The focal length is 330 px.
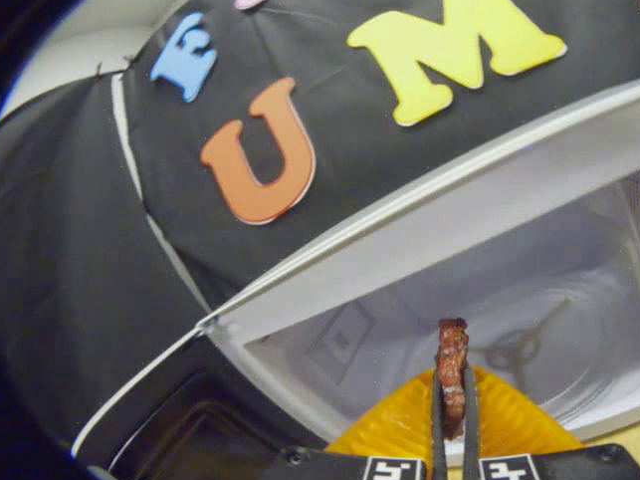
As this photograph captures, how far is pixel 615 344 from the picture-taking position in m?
0.17

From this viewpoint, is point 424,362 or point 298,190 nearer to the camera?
point 424,362

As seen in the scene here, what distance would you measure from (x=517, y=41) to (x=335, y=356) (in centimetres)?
60.4

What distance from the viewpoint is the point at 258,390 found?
8.41 inches

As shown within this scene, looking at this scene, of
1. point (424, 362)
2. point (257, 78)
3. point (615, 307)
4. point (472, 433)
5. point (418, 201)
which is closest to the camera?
point (472, 433)

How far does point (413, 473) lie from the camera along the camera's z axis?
0.06m

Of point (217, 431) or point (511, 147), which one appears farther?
point (217, 431)

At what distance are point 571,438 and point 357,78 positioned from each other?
63.5 centimetres

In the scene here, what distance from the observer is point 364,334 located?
0.38m

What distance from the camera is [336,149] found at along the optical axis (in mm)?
595

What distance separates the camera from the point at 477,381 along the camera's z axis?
0.11 meters

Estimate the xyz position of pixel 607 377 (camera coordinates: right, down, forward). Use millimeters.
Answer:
(206, 127, 148)

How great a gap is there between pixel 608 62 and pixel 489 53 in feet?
0.71

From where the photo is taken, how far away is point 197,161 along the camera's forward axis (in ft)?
2.60

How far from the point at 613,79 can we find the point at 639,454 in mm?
602

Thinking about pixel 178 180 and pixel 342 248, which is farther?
pixel 178 180

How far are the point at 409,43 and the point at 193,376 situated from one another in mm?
618

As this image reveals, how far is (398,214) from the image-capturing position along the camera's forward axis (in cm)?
13.4

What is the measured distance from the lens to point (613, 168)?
82 millimetres

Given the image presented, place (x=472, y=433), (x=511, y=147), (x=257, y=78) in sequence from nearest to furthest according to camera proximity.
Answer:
(x=472, y=433), (x=511, y=147), (x=257, y=78)

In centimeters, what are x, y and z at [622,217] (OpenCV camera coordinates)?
(20.6, -2.0, 14.8)

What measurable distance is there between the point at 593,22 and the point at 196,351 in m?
0.74

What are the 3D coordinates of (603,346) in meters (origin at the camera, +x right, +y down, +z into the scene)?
(0.232, 0.109, 0.178)
